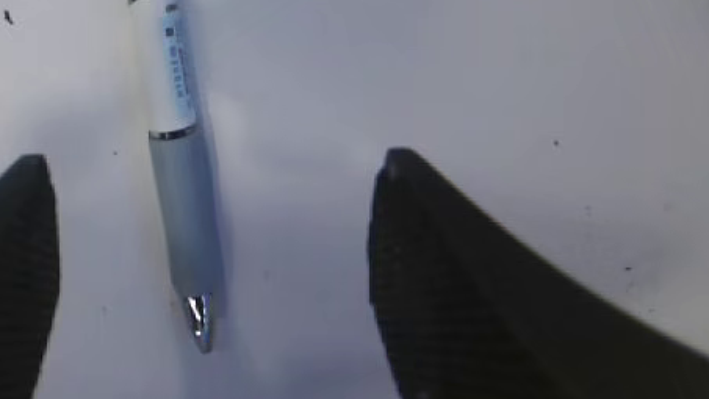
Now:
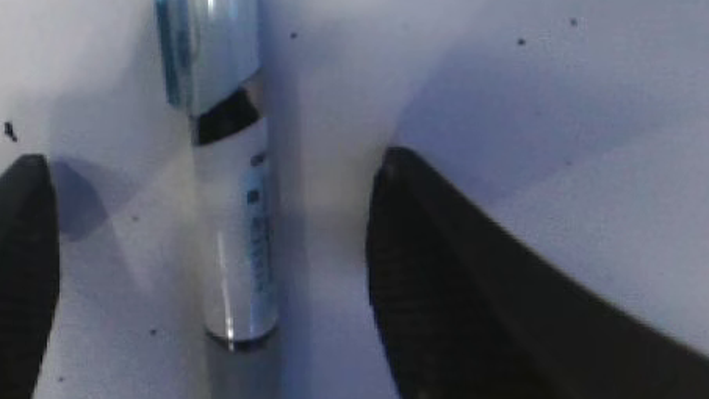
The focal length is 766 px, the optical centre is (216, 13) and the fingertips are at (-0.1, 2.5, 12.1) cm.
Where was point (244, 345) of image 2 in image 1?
[174, 134]
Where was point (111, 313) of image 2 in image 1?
[84, 140]
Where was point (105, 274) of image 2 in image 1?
[79, 111]
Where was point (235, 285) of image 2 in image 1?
[162, 94]
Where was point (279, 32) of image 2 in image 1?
out of view
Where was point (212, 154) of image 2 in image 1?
[140, 7]
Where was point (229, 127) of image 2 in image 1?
out of view
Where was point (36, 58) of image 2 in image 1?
out of view
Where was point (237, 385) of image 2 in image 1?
[172, 163]
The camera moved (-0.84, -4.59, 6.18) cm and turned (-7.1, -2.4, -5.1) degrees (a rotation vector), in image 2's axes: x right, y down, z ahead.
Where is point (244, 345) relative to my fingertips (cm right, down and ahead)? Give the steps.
Match in image 1: (174, 134)
Lens distortion: small
With the camera's turn undone = (174, 134) rotated by (7.1, 2.4, 5.1) degrees = (200, 35)
Disparity in y = 35 − 345 = -310 px
Pixels from centre = 35 − 13 = 22 px
Depth = (focal length × move down − pixels from centre × move ahead) / disparity = (766 × (-4.59) − 22 × 6.18) / (-310) = (-3515.94 − 135.96) / (-310) = -3651.9 / (-310) = 11.8 cm
Right of the camera = (x − centre x) × depth / focal length = (244 − 216) × 11.8 / 766 = 0.4 cm
Down from the camera = (y − centre y) × depth / focal length = (345 − 13) × 11.8 / 766 = 5.1 cm
Offset = (right, down, depth) − fingertips = (0.4, 5.1, 11.8) − (-0.1, 2.5, 12.1) = (0.5, 2.6, -0.3) cm
Between the fingers? no
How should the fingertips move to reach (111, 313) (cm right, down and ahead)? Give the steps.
Match in image 1: (84, 140)
Lens distortion: small
With the camera's turn undone = (84, 140) rotated by (7.1, 2.4, 5.1) degrees = (112, 33)
Disparity in y = 33 − 313 = -280 px
Pixels from centre = 33 − 13 = 20 px
Depth = (focal length × move down − pixels from centre × move ahead) / disparity = (766 × (-4.59) − 20 × 6.18) / (-280) = (-3515.94 − 123.6) / (-280) = -3639.54 / (-280) = 13.0 cm
Right of the camera = (x − centre x) × depth / focal length = (111 − 216) × 13.0 / 766 = -1.8 cm
Down from the camera = (y − centre y) × depth / focal length = (313 − 13) × 13.0 / 766 = 5.1 cm
Offset = (right, down, depth) − fingertips = (-1.8, 5.1, 13.0) − (-0.1, 2.5, 12.1) = (-1.7, 2.6, 0.9) cm
Between the fingers? no
